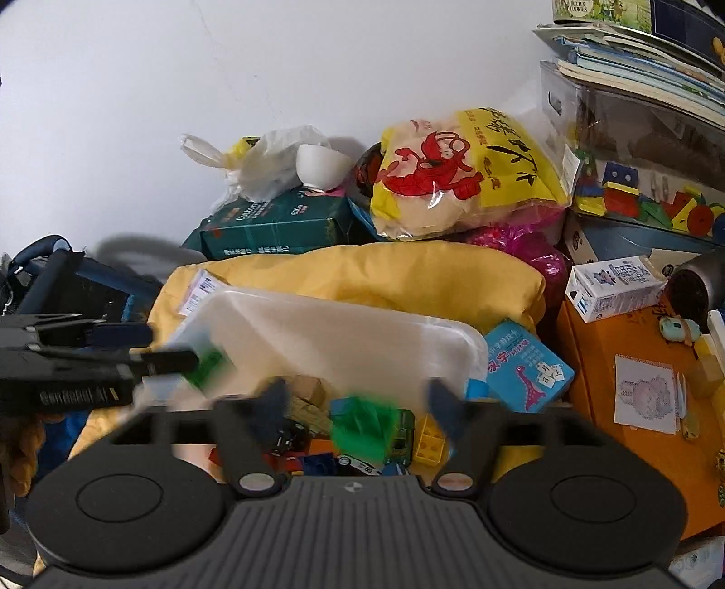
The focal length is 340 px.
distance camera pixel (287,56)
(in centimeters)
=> Roughly 48.4 centimeters from the viewpoint.
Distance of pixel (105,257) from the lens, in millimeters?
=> 973 millimeters from the camera.
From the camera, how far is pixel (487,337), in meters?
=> Somewhere near 0.332 meters.
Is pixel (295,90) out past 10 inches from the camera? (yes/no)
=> yes
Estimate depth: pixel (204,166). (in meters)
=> 0.681 meters.
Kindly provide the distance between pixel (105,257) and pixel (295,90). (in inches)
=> About 37.6 inches, straight-line.
